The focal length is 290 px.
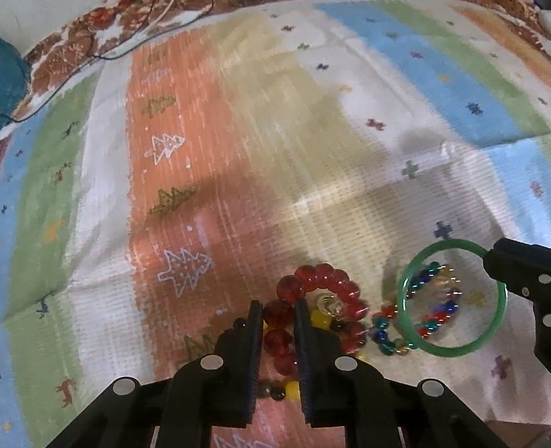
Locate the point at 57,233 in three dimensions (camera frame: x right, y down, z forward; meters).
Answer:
(-0.220, 0.005, 0.224)

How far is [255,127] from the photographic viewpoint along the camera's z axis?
0.826ft

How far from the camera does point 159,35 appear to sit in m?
0.385

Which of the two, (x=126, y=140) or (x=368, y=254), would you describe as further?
(x=126, y=140)

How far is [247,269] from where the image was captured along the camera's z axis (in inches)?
7.63

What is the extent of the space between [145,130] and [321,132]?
18.0 cm

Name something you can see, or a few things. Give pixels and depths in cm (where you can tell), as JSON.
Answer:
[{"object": "striped blanket", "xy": [225, 143], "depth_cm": 24.7}, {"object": "red bead bracelet", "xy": [318, 280]}, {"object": "small gold charm", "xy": [330, 302]}]

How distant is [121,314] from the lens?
18.1 centimetres

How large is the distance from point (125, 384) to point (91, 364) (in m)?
0.155

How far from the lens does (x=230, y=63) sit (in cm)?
30.9

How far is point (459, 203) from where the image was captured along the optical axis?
193 mm

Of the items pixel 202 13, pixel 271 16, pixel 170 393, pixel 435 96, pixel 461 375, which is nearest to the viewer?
pixel 170 393

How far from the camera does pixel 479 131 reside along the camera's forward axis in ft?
0.744

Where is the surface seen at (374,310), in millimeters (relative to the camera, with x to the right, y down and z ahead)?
(64, 55, 171)

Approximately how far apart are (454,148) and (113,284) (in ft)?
1.006

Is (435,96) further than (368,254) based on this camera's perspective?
Yes

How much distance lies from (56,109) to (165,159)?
30.6cm

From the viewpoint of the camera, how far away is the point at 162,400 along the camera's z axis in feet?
0.204
